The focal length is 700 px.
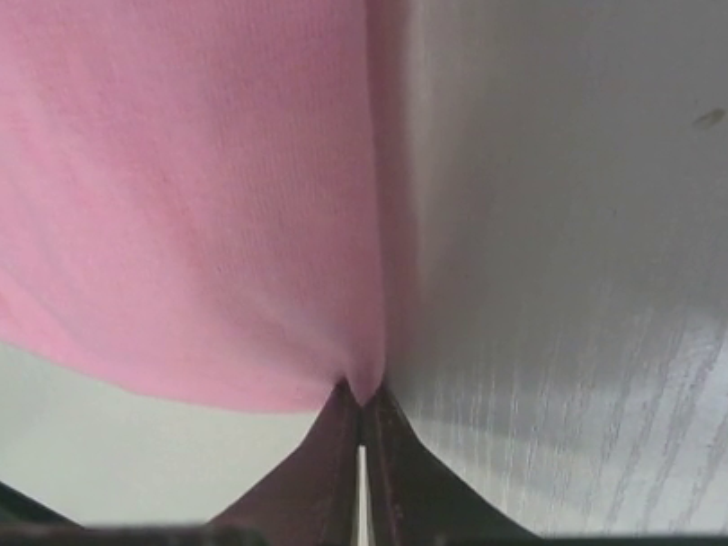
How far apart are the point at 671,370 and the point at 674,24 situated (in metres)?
0.053

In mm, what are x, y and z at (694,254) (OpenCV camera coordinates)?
(45, -2, 94)

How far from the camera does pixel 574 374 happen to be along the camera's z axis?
118mm

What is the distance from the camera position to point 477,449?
0.469 feet

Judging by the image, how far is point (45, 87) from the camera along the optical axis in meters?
0.134

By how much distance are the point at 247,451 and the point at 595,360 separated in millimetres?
113

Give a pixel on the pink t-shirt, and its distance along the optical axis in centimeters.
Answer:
[97, 130], 13.5 centimeters

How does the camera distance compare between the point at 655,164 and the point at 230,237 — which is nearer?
the point at 655,164

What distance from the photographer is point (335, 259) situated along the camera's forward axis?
12.9cm

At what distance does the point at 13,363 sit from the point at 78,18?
0.162 metres

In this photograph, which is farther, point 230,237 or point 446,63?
point 230,237

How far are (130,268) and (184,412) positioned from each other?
0.058 metres

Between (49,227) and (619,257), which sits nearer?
(619,257)

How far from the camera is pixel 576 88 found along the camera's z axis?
90 millimetres

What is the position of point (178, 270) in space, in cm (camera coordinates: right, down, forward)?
(-4.0, 0.0, 15.0)

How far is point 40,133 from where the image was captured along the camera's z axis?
0.143m

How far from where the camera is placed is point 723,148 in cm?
8.5

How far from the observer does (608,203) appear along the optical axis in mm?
96
